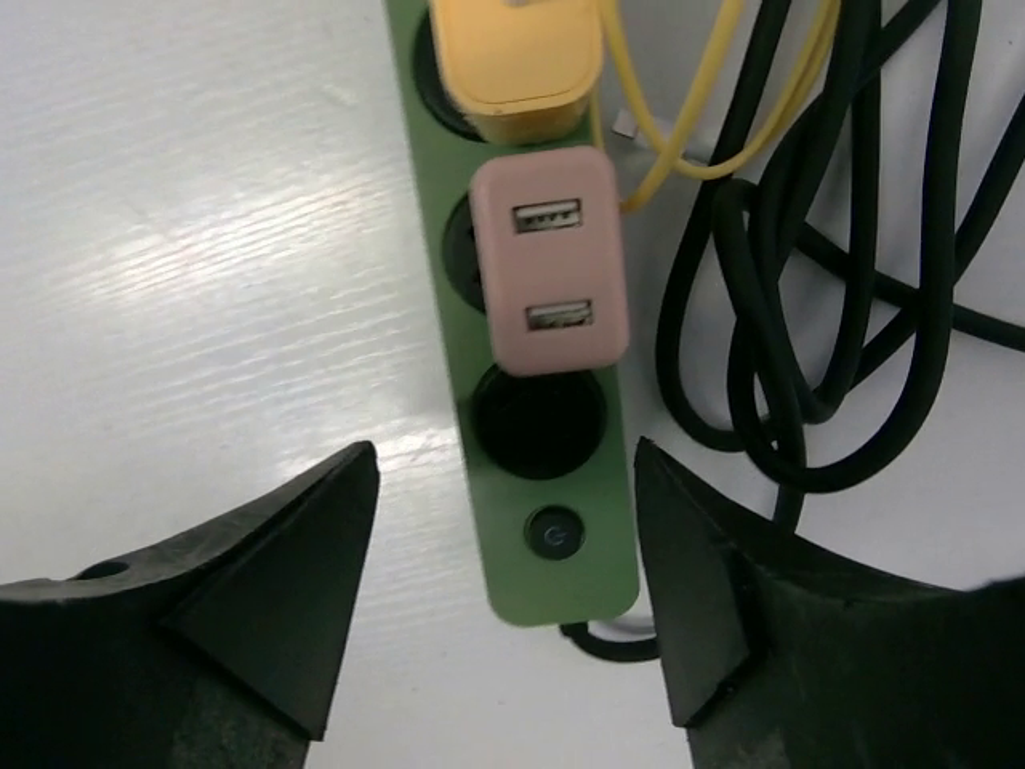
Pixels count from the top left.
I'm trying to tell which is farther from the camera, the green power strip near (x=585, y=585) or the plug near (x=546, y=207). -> green power strip
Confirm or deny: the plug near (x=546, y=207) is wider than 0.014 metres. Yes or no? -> yes
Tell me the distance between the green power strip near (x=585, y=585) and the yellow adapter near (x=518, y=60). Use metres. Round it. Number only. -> 0.14
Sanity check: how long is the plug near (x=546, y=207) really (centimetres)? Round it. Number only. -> 4
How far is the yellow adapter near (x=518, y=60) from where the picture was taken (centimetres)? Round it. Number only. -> 10
